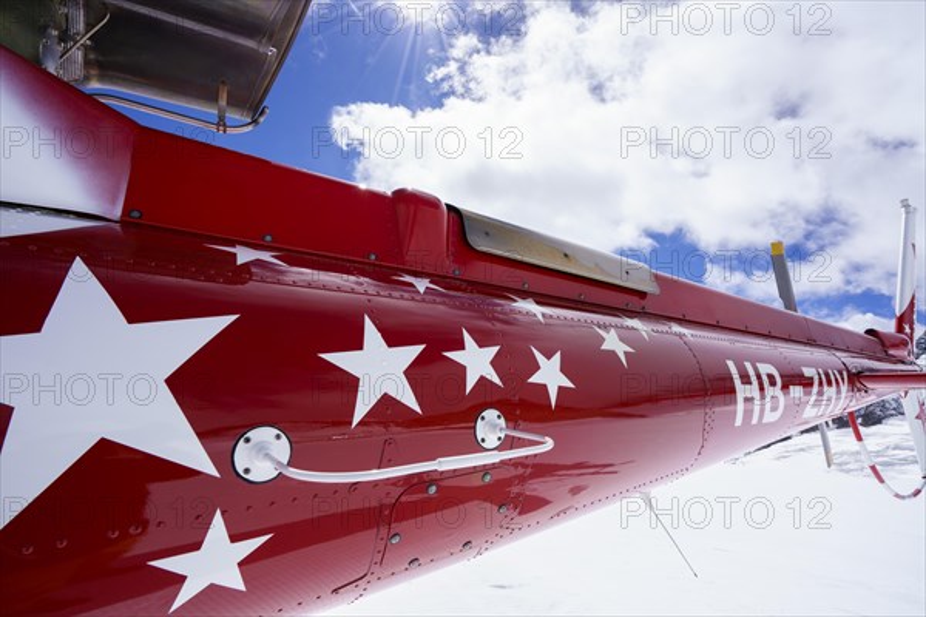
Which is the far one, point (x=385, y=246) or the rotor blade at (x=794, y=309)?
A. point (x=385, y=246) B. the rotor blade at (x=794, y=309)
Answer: B. the rotor blade at (x=794, y=309)
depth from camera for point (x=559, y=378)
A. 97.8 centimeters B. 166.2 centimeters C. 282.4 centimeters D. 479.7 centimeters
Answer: B. 166.2 centimeters
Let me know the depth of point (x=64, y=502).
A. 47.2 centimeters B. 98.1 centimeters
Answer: B. 98.1 centimeters
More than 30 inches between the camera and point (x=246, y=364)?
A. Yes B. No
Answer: A. Yes
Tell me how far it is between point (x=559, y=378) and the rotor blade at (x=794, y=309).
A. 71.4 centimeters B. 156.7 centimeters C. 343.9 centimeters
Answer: C. 343.9 centimeters
